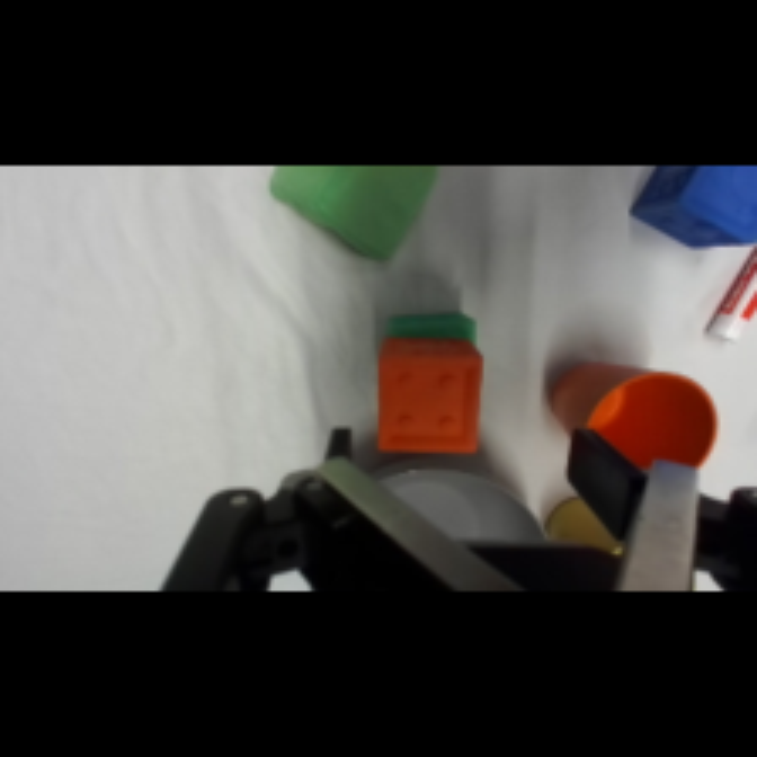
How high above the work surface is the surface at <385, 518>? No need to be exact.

Its height is 0.24 meters.

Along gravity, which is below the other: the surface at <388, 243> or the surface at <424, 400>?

It's the surface at <388, 243>.

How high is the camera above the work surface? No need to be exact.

The camera is at 0.32 meters.

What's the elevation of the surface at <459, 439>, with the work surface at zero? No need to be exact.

It's 0.10 meters up.

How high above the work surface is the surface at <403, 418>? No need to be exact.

Its height is 0.10 meters.

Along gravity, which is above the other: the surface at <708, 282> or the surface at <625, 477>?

It's the surface at <625, 477>.

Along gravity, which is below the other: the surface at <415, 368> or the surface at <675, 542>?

The surface at <415, 368> is lower.

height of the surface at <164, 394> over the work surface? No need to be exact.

Its height is 0.00 meters.

